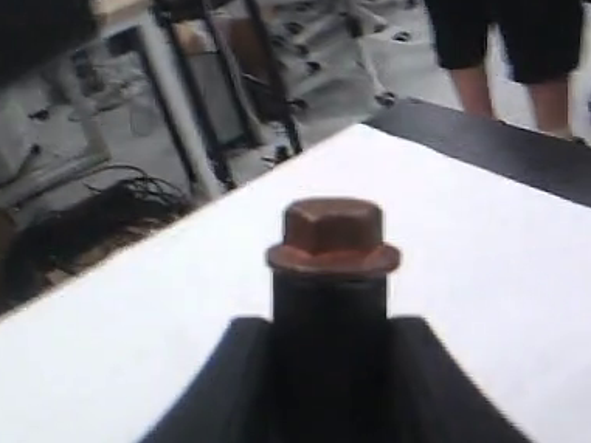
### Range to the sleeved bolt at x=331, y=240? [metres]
0.109m

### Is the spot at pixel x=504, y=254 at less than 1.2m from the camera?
yes

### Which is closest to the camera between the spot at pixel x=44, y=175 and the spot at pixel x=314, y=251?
the spot at pixel x=314, y=251

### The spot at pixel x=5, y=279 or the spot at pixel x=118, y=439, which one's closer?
the spot at pixel x=118, y=439

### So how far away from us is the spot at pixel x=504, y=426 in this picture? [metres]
0.086m

